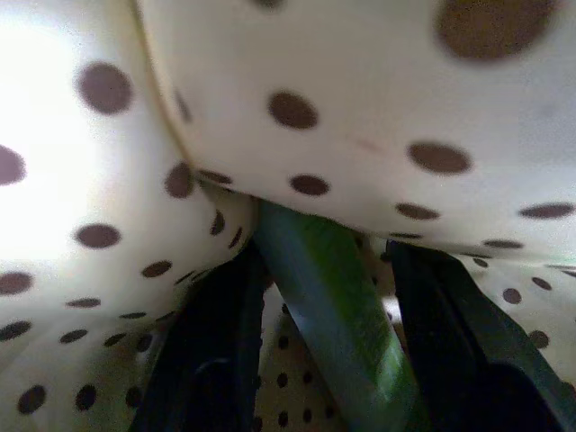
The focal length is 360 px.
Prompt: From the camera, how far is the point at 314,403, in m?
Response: 0.089 metres

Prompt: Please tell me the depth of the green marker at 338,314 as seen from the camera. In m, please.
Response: 0.078 metres

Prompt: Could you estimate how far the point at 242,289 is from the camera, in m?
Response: 0.070 metres

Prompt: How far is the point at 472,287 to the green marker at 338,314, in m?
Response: 0.028 metres

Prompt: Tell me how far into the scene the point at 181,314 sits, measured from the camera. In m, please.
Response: 0.068 metres

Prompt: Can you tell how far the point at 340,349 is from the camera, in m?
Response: 0.079 metres

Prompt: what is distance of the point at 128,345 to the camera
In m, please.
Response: 0.070 metres

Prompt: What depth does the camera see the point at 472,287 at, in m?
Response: 0.068 metres

